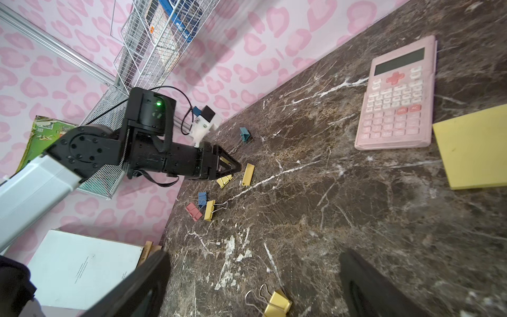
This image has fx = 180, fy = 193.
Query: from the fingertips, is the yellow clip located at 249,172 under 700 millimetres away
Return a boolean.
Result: true
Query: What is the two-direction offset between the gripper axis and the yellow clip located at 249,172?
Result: left 9 millimetres and down 145 millimetres
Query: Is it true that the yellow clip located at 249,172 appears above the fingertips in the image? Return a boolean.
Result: true
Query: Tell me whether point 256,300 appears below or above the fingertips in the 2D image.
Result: below
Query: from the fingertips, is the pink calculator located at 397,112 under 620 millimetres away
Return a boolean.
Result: true
